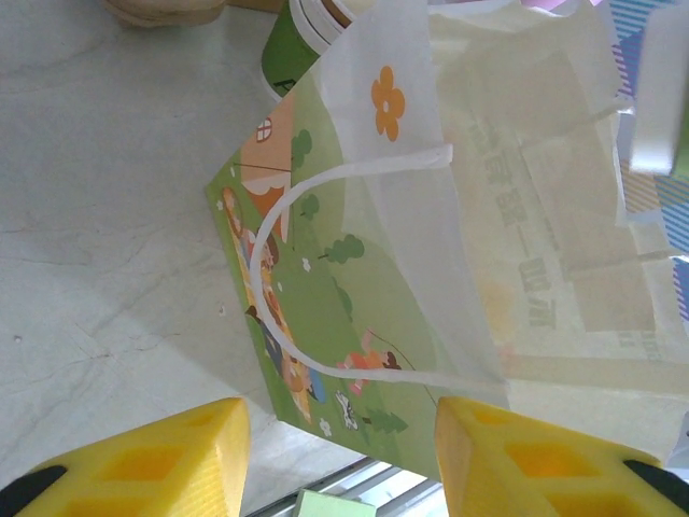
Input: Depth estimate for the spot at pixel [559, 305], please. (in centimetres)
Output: 25.5 cm.
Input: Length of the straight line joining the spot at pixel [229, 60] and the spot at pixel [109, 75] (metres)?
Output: 0.105 m.
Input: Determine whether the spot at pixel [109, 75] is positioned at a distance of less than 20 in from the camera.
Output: Yes.
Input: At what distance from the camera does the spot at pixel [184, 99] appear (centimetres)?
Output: 35.8 cm.
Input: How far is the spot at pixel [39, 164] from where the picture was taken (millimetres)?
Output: 297 mm.
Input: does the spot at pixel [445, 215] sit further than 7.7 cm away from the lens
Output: Yes.
